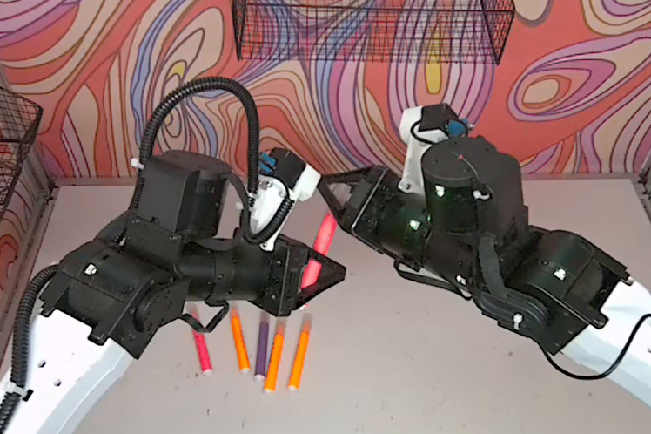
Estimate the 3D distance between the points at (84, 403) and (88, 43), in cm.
77.6
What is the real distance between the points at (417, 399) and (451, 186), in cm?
55.3
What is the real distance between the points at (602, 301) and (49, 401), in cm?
39.0
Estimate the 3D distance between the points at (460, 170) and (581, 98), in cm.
82.0
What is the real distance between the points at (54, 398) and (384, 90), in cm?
86.4
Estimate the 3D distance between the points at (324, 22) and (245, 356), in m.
0.552
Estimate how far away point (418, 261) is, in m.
0.550
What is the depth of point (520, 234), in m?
0.503
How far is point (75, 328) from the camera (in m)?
0.445
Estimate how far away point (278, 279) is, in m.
0.568
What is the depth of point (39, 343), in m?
0.441
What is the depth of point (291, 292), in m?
0.595
